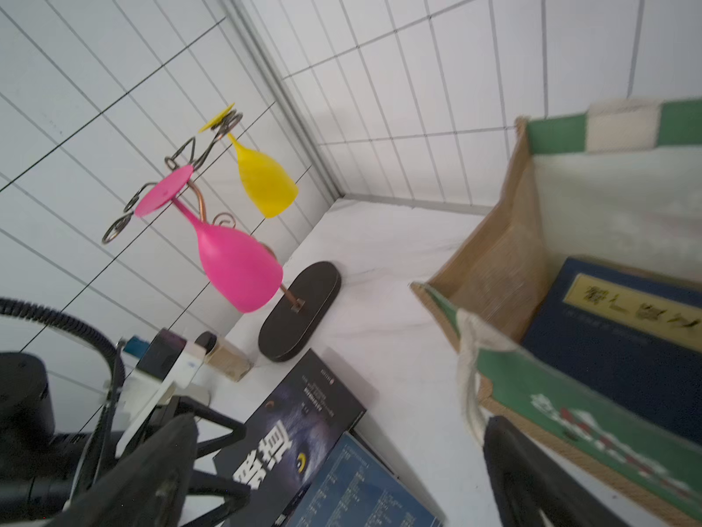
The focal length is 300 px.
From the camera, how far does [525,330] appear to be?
0.32 metres

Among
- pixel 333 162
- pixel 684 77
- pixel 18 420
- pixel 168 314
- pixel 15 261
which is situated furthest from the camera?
pixel 333 162

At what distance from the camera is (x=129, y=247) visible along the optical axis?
0.55 metres

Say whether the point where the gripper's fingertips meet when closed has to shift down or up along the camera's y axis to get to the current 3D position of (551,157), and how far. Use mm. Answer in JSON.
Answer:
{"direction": "up", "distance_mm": 136}

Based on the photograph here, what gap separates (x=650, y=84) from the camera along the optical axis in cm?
32.0

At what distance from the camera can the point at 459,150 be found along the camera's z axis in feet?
1.71

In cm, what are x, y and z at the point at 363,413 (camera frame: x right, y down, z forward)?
(1.5, 17.7, 37.6)

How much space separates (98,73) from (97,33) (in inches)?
2.22

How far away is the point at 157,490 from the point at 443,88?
1.725 feet

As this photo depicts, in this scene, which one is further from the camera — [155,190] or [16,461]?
[155,190]

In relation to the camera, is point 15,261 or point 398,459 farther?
point 15,261

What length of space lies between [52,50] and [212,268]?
431mm

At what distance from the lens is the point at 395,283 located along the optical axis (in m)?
0.54

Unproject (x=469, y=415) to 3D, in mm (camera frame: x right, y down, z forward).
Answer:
(82, 99, 208)

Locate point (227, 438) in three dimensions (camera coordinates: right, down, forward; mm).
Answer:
(-142, 187, 332)

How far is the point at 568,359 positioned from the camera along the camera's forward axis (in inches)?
10.77

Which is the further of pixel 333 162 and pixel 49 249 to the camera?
pixel 333 162

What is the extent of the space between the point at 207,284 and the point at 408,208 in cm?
48.4

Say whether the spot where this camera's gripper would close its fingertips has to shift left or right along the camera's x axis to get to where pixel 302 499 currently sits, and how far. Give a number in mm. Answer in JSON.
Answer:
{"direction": "left", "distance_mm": 52}

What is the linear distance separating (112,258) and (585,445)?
719mm

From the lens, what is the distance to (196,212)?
62.2 cm

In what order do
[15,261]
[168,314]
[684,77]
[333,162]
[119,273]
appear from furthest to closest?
[333,162] → [168,314] → [119,273] → [15,261] → [684,77]

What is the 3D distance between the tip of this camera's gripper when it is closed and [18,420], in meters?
0.24

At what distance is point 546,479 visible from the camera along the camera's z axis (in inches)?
2.86

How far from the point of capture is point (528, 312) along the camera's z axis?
31.7 centimetres

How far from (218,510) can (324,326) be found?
13.07 inches

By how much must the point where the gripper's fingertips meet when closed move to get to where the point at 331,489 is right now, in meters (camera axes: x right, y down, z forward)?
(-0.019, 0.186, 0.236)
